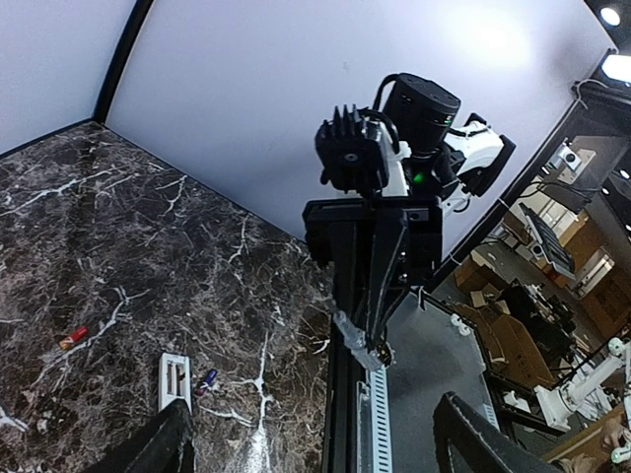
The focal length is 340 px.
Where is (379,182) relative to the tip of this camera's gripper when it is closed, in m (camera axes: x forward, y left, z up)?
(0.110, -0.041, 0.088)

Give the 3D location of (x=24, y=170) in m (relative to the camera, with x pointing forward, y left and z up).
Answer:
(0.450, 0.506, 0.119)

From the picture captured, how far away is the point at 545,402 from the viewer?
2.528ft

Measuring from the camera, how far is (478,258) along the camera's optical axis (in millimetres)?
3271

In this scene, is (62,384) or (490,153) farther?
(490,153)

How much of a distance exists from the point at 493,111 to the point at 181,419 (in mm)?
827

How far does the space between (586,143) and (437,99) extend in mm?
739

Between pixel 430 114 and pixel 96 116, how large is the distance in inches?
33.91

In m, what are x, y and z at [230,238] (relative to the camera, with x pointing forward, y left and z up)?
(0.660, 0.152, -0.002)

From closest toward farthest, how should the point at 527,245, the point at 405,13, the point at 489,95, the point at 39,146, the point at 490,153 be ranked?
the point at 490,153 → the point at 39,146 → the point at 405,13 → the point at 489,95 → the point at 527,245

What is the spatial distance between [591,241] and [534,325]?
3254 millimetres

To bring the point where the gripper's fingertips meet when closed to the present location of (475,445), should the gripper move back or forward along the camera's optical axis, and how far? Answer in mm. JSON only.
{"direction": "back", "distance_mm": 29}

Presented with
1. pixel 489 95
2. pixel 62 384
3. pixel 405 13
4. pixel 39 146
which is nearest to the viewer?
pixel 62 384

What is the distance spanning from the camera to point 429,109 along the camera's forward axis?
23.9 centimetres

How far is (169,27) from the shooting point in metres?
0.651

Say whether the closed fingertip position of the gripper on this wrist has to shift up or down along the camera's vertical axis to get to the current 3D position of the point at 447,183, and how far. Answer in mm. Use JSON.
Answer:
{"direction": "up", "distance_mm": 107}

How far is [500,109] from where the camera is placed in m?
0.664

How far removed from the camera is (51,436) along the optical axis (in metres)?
0.232

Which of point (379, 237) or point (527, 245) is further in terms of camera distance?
point (527, 245)

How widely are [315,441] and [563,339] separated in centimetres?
369.4

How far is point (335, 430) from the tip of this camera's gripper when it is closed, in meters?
0.419

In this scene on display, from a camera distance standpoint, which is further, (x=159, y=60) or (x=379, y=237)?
(x=159, y=60)

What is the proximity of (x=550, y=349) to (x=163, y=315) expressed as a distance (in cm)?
384.9

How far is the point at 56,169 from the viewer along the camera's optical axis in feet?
1.661

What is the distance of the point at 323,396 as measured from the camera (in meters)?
0.483

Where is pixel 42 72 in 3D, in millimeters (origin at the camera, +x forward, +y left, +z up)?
(459, 509, 319)

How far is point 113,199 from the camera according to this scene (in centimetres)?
54.5
